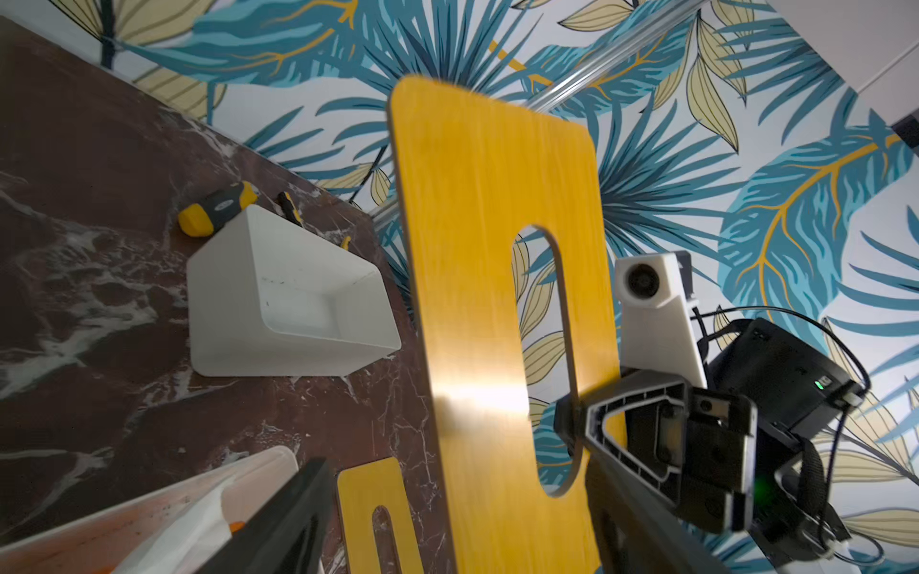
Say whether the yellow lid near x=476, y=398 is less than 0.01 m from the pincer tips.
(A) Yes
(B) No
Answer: (B) No
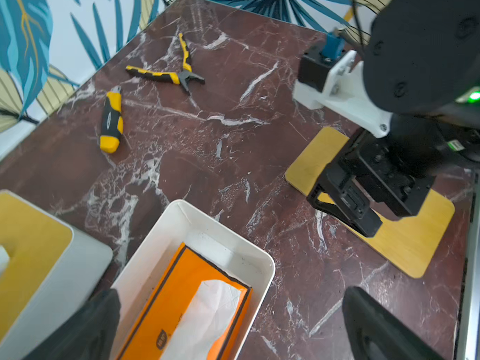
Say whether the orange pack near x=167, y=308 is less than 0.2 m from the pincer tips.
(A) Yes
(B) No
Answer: (A) Yes
